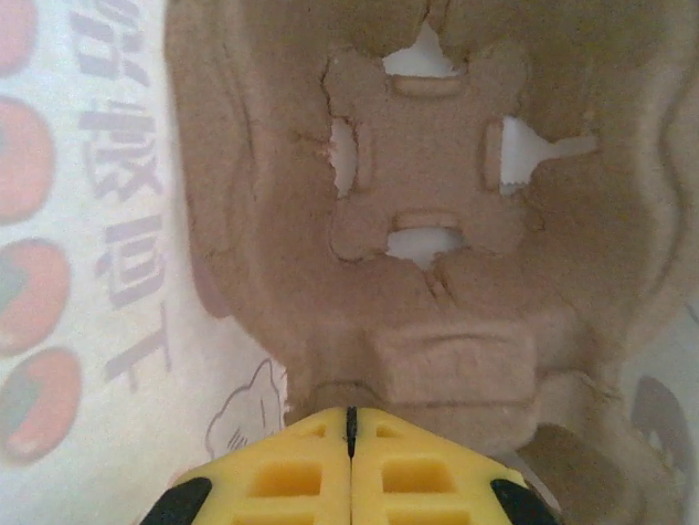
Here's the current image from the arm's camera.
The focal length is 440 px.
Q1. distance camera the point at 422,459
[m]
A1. 0.070 meters from the camera.

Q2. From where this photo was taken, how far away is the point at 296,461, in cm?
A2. It's roughly 7.0 centimeters from the lens.

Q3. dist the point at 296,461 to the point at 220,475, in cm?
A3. Roughly 1.2 centimeters.

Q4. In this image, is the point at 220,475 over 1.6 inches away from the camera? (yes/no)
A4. Yes.

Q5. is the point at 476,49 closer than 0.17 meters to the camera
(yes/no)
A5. Yes.

